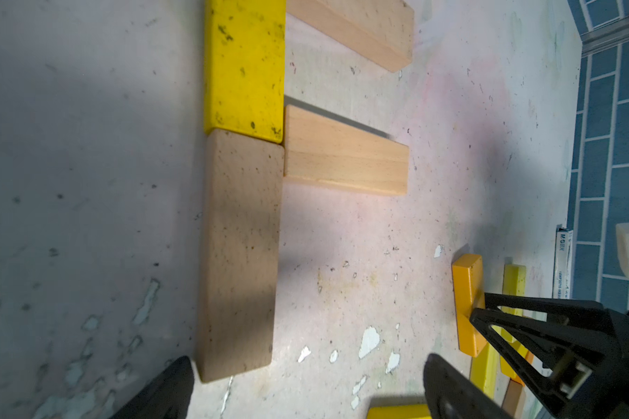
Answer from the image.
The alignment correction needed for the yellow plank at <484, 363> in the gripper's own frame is 18.6 centimetres right and 14.4 centimetres down.
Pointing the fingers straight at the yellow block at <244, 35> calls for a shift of 2.4 centimetres left and 10.8 centimetres up.
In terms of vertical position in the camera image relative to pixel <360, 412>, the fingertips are further up.
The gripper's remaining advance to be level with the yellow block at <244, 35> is 4.8 centimetres.
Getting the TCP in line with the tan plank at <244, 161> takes 2.5 centimetres left and 6.7 centimetres up.
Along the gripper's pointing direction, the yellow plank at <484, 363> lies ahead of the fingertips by 9.6 centimetres.
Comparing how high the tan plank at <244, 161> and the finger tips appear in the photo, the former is higher.
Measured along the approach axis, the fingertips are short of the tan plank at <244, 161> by 3.0 centimetres.
